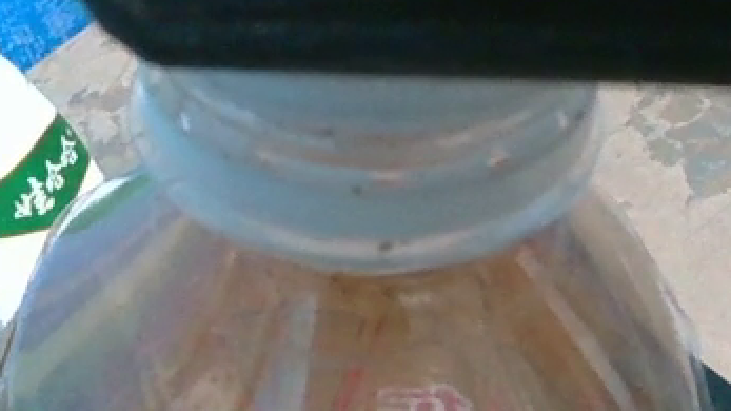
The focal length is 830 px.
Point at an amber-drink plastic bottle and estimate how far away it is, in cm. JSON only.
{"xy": [354, 348], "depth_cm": 6.4}
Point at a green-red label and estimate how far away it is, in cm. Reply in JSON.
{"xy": [41, 186], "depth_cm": 26.5}
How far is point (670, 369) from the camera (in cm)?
7.1
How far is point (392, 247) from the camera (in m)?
0.065
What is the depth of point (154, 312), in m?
0.068
